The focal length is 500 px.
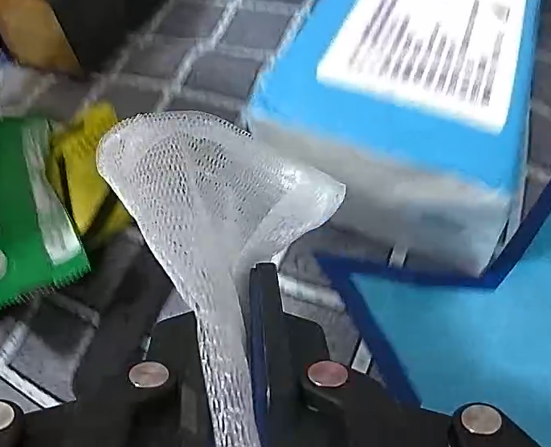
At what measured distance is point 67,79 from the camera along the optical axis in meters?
0.258

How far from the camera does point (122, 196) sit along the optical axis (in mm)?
129

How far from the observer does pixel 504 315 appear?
16.1cm

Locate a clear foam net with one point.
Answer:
(220, 224)

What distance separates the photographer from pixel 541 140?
0.650 ft

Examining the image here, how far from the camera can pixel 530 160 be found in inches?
7.65

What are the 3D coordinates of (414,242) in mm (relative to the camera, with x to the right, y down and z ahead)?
(50, 8, 173)

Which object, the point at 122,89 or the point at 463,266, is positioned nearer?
the point at 463,266

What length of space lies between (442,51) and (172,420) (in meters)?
0.140

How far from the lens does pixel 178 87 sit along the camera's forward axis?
24.1cm

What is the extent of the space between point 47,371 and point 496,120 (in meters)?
0.182

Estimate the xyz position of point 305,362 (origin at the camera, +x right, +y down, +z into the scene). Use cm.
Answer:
(0.6, 2.5, 8.7)

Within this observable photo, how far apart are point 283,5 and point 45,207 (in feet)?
0.579

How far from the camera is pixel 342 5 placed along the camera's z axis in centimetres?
17.4

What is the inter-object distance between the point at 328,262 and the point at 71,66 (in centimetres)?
18.0

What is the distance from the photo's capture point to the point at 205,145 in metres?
0.135

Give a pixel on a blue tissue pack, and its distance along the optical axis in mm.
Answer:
(421, 71), 151 mm

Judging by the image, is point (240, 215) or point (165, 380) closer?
point (165, 380)
